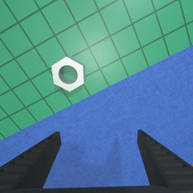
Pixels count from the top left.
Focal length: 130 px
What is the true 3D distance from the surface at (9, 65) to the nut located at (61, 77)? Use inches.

3.0

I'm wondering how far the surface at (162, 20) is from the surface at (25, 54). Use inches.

7.4

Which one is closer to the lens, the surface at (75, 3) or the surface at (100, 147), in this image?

surface at (75, 3)

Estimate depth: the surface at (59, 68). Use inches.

6.5

